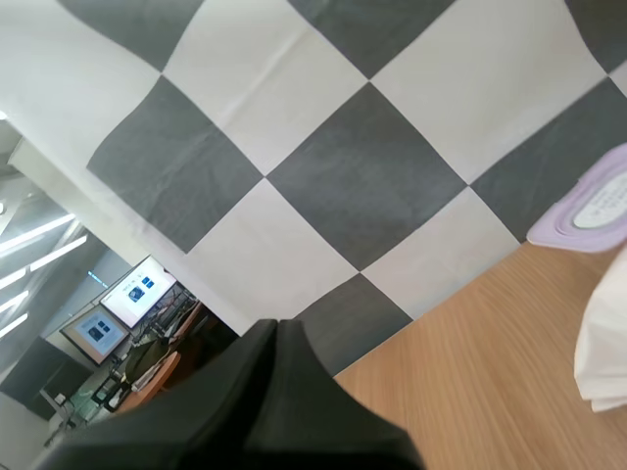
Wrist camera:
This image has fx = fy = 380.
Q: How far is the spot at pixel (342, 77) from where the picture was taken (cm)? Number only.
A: 36.6
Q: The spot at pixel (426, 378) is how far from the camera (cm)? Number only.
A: 37.7
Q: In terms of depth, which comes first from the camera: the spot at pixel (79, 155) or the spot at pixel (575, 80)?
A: spot at pixel (575, 80)
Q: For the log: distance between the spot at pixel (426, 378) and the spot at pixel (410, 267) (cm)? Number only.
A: 12.0
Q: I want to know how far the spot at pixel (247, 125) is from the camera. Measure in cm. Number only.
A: 41.1
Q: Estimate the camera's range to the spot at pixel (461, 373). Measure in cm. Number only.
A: 35.1
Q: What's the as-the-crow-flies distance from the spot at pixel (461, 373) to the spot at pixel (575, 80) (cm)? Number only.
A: 28.2
